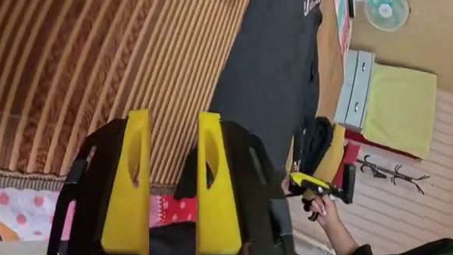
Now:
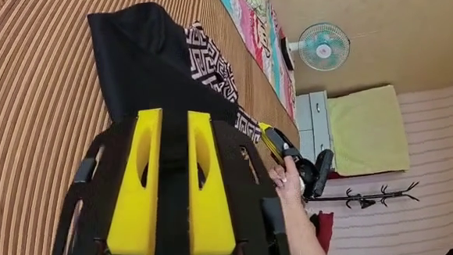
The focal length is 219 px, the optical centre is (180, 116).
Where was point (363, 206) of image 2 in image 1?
[375, 175]
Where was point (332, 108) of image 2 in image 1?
[376, 72]
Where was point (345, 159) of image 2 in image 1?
[373, 124]
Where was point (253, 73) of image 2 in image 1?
out of view
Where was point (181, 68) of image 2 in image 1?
out of view
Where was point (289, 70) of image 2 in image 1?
[350, 16]
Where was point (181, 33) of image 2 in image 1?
out of view
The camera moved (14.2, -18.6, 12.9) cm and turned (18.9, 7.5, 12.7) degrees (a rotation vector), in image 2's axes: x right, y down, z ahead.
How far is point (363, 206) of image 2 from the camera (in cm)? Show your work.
In image 1: (375, 175)
Lens distortion: too large to triangulate
Depth by eye ≈ 181.4 cm
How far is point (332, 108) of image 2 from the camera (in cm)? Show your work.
In image 1: (376, 72)
Lens distortion: too large to triangulate
Depth by eye ≈ 229.3 cm
